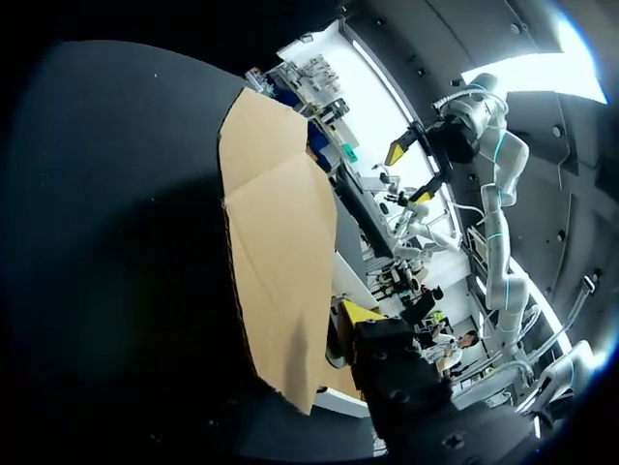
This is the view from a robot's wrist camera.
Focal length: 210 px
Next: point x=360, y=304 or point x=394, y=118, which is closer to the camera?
Point x=360, y=304

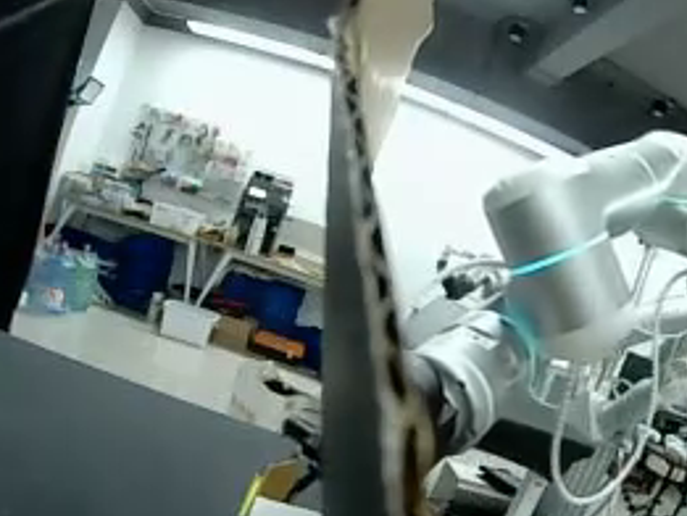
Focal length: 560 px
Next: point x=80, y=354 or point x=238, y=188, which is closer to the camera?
Point x=80, y=354

